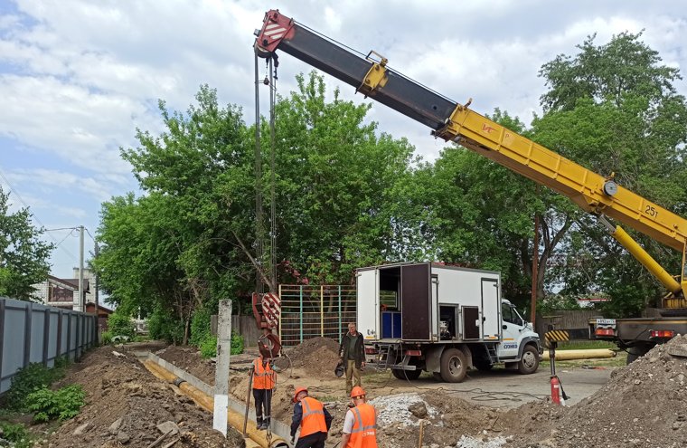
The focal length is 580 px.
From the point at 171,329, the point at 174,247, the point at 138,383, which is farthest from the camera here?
the point at 171,329

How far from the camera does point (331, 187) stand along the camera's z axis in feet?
86.9

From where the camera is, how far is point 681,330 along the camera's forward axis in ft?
43.9

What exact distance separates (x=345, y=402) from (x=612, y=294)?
75.9 ft

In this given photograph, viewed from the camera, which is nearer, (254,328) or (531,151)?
(531,151)

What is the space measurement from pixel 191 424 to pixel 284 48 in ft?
25.2

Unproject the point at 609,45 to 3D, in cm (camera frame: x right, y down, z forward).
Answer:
(1639, -1097, 3584)

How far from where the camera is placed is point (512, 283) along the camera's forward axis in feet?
96.2

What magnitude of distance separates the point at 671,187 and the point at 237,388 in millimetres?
20133

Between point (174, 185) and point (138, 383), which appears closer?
point (138, 383)

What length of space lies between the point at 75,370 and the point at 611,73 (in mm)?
32934

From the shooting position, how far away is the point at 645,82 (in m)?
33.9

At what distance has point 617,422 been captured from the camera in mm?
7453

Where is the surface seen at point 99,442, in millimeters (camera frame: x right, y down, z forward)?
(-3293, 2945, 7867)

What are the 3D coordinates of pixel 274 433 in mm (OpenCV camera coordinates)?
(-1318, 3997, 11094)

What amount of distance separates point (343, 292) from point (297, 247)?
9.61 feet

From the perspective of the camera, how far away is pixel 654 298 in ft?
96.4

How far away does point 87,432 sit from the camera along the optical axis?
8.91 metres

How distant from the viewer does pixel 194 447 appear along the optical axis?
26.2ft

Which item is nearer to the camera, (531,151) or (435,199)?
(531,151)

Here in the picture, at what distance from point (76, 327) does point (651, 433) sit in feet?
76.9

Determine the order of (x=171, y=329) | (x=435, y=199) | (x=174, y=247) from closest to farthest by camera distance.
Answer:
(x=435, y=199) → (x=174, y=247) → (x=171, y=329)

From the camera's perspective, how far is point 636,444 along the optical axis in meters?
6.86
